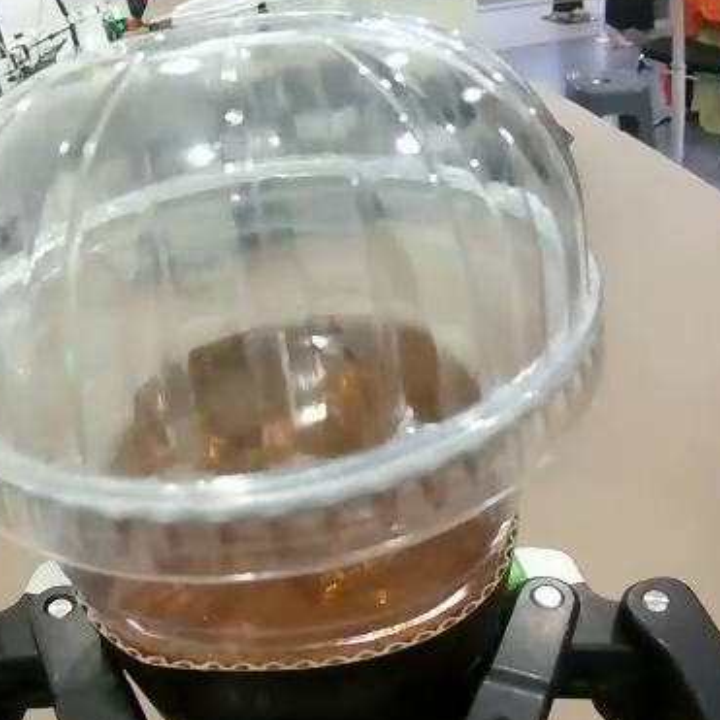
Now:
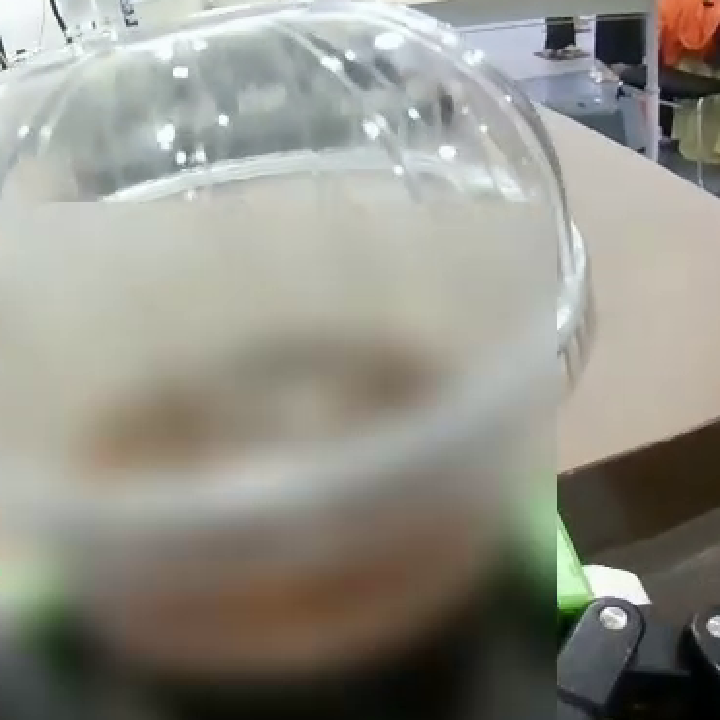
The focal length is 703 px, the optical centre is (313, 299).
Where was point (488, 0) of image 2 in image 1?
out of view
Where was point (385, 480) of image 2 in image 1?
moved
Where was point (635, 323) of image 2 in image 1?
out of view
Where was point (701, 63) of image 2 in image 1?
out of view
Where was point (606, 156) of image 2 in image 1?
out of view
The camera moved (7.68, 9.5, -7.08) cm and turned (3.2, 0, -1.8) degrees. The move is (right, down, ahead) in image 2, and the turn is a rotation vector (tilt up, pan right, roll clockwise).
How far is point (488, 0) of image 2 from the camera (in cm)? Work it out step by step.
In image 1: out of view, so can't triangulate
Depth by eye ≈ 176.3 cm
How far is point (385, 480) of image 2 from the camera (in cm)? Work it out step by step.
In image 1: it moved, so can't triangulate
Depth by eye ≈ 7.2 cm
